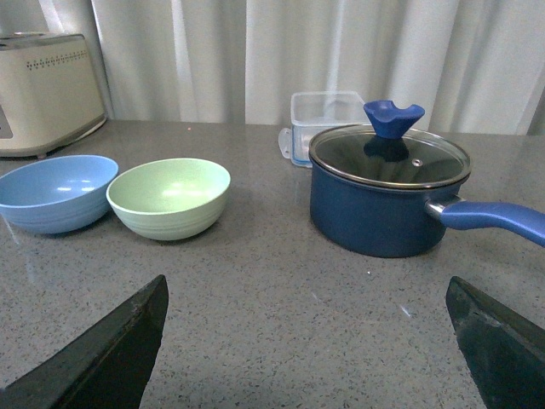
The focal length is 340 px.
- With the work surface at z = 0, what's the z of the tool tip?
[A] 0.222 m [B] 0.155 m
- B
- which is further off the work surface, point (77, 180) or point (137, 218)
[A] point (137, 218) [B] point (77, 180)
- A
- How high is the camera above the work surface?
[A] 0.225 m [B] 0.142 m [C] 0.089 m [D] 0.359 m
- A
